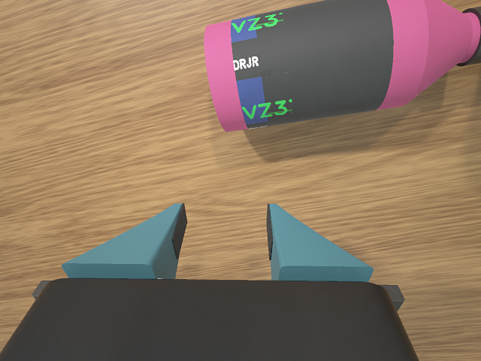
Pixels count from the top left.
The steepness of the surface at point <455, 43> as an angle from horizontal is 33°.
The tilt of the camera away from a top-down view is 20°.
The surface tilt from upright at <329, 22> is 59°.
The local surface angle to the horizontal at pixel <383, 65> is 11°.
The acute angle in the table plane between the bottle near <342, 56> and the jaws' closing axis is 9°.
